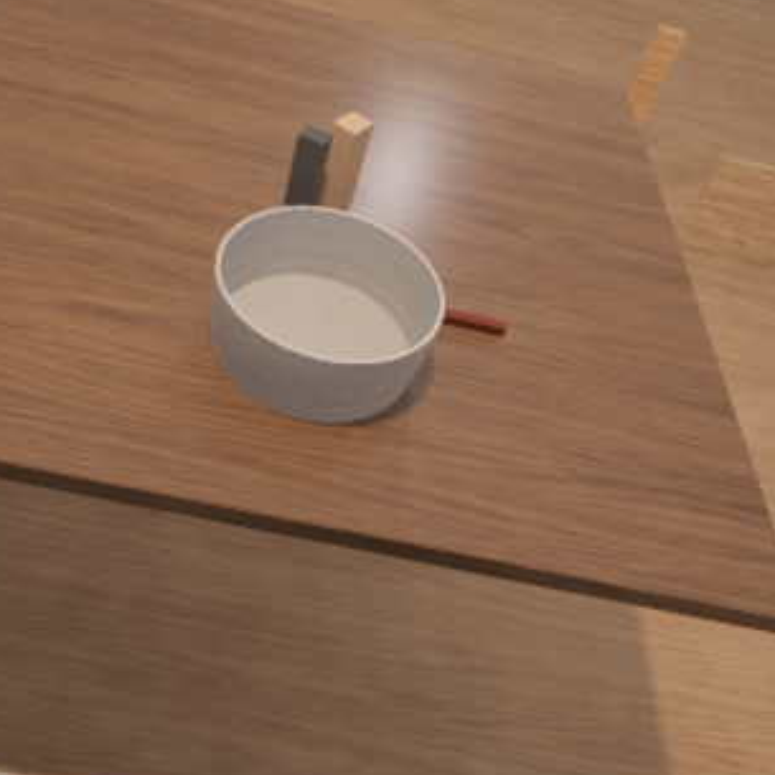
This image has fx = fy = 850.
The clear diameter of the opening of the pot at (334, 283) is 0.227 metres.
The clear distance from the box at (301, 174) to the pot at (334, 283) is 0.094 metres.
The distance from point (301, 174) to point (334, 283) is 0.144 metres.
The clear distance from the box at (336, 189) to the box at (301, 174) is 0.018 metres.
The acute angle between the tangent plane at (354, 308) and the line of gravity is 89 deg.
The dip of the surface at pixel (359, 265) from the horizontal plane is 85 deg.
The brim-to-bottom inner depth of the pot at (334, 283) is 0.090 metres.
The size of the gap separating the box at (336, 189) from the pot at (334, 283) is 0.125 metres.
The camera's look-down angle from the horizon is 45 deg.
